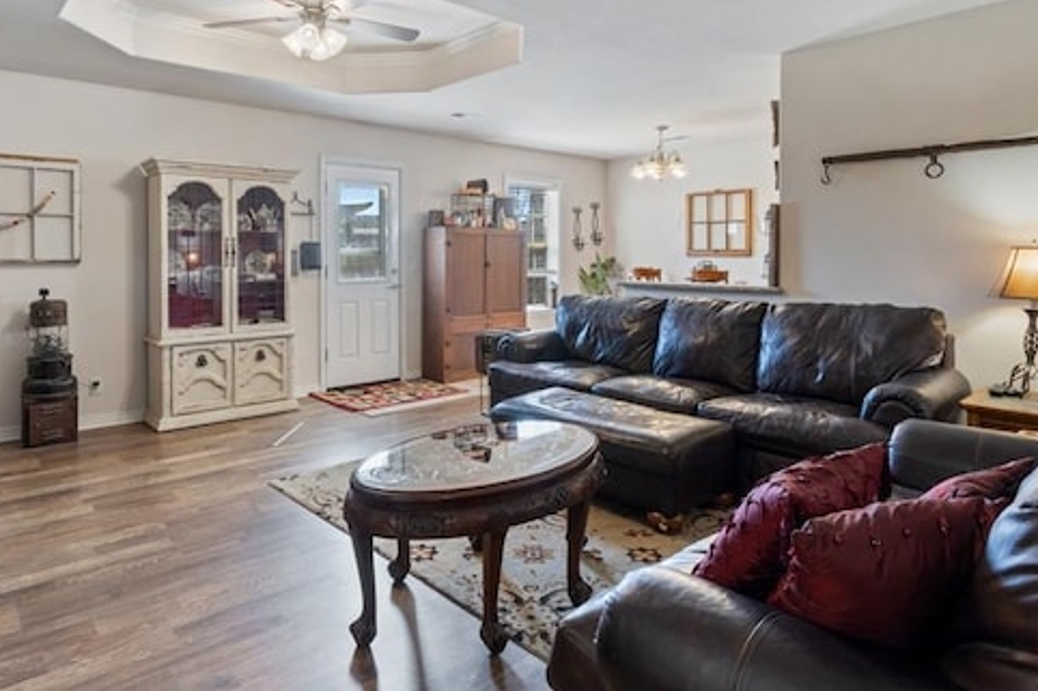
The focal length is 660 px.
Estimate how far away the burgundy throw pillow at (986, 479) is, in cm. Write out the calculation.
Edges: (923, 494), (1035, 465)
Physical size ≈ 22.2 cm
Apparent size = √((1035 - 923)² + (494 - 465)²) = 116 px
Depth = focal length · physical size / apparent size = 660 · 22.2 / 116 = 126.3 cm
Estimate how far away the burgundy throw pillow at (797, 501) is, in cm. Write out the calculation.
Edges: (713, 583), (883, 443)
Physical size ≈ 41.6 cm
Apparent size = √((883 - 713)² + (583 - 443)²) = 220 px
Depth = focal length · physical size / apparent size = 660 · 41.6 / 220 = 124.8 cm
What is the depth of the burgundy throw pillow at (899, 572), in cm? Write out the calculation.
Edges: (770, 602), (1000, 505)
Physical size ≈ 38.4 cm
Apparent size = √((1000 - 770)² + (602 - 505)²) = 250 px
Depth = focal length · physical size / apparent size = 660 · 38.4 / 250 = 101.4 cm
